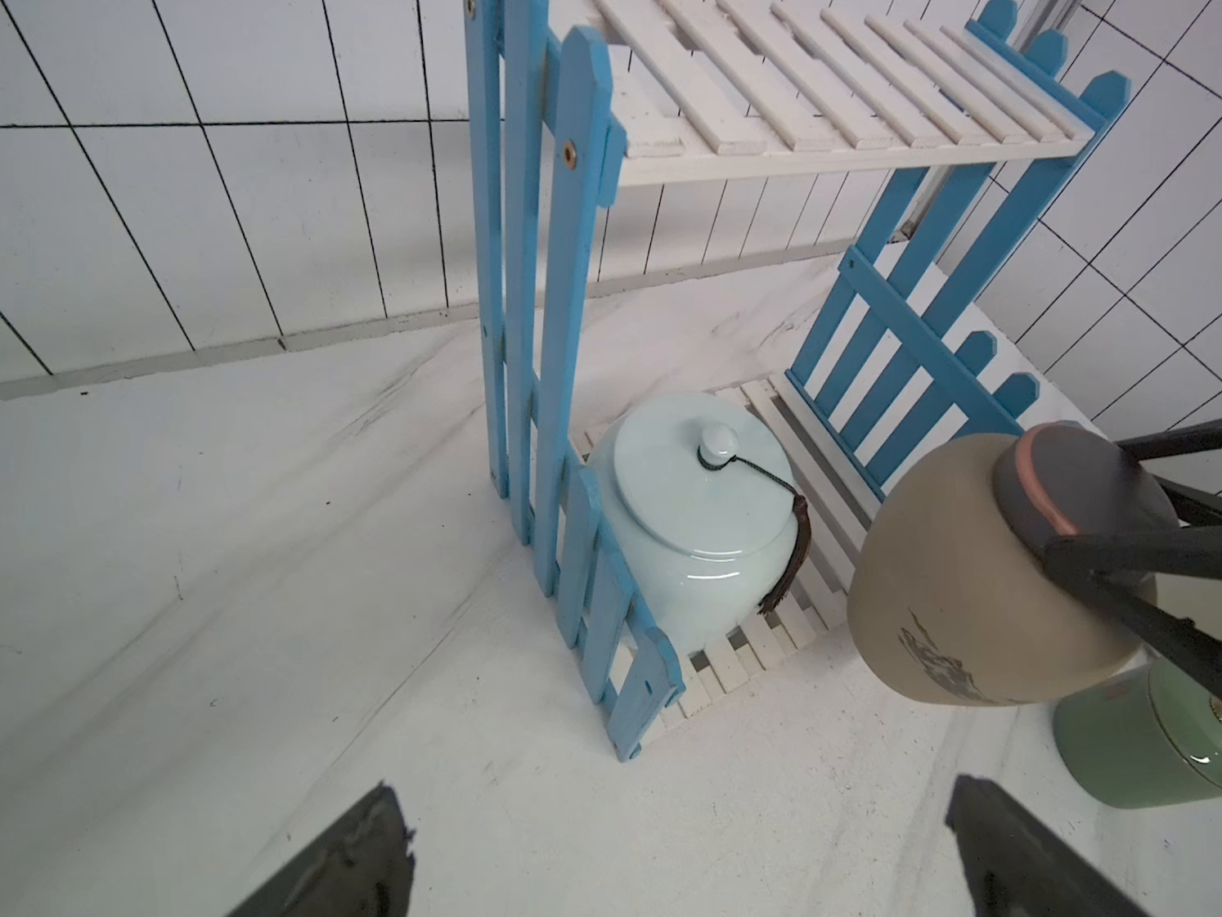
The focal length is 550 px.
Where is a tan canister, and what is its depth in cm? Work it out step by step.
Location: (986, 612)
Endpoints: (966, 706), (1056, 422)
Size in the image = sqrt((1056 - 966)^2 + (706 - 422)^2) = 298 px
Actual size: about 12.9 cm
Distance = focal length * actual size / size in the image = 550 * 12.9 / 298 = 23.8 cm
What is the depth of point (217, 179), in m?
0.34
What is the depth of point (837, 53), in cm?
22.7
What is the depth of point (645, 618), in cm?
21.3
